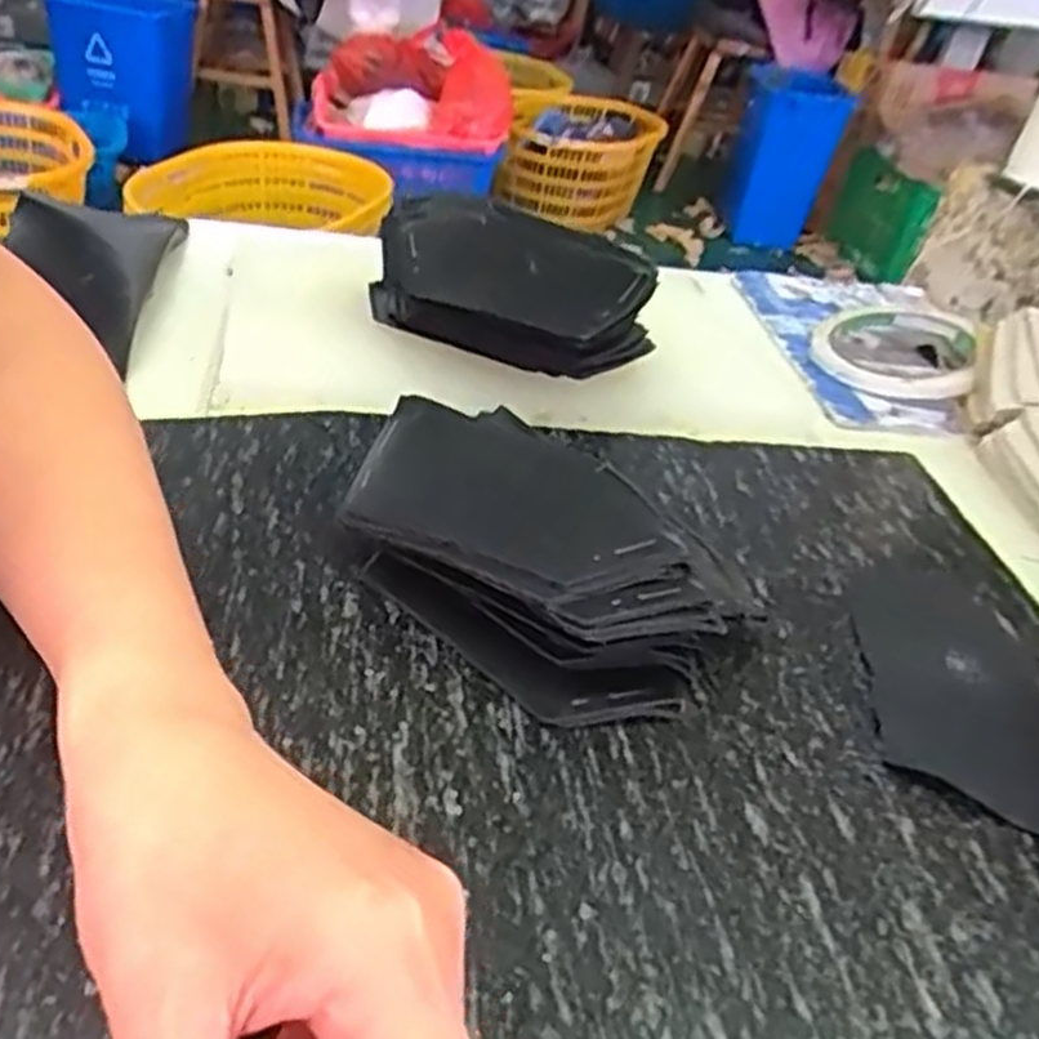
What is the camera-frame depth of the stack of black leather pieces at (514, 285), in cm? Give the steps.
Opposite edges: (382, 254), (653, 343)
Physical span parallel to the image plane ≈ 15.1 cm
Span in the image = √((653 − 382)² + (343 − 254)²) = 285 px
Focal length ≈ 970 px
Distance = focal length × physical span ÷ span in the image = 970 × 15.1 ÷ 285 = 51.4 cm
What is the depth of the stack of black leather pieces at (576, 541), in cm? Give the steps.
Opposite edges: (375, 438), (689, 693)
Physical span parallel to the image plane ≈ 14.7 cm
Span in the image = √((689 − 375)² + (693 − 438)²) = 405 px
Distance = focal length × physical span ÷ span in the image = 970 × 14.7 ÷ 405 = 35.2 cm
